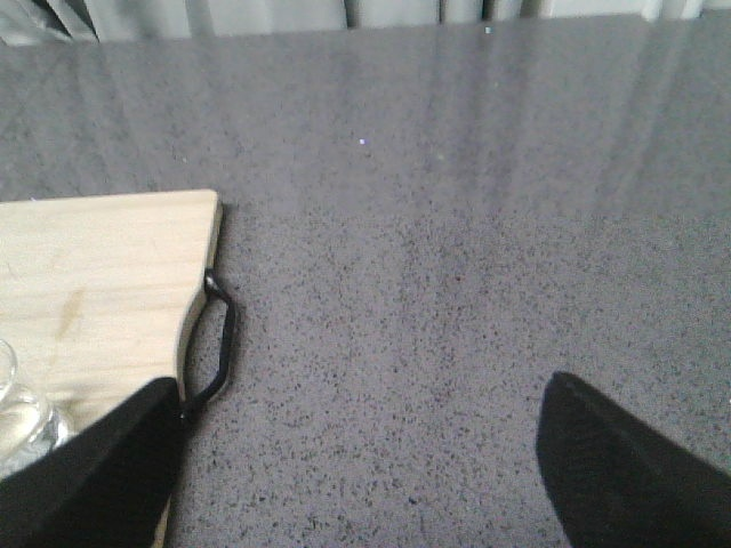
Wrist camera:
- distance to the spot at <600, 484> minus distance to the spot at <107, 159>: -392mm
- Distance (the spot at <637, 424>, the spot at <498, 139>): 420mm
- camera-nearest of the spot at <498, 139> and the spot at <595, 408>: the spot at <595, 408>
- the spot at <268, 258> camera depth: 389mm
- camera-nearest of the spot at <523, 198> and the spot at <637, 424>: the spot at <637, 424>
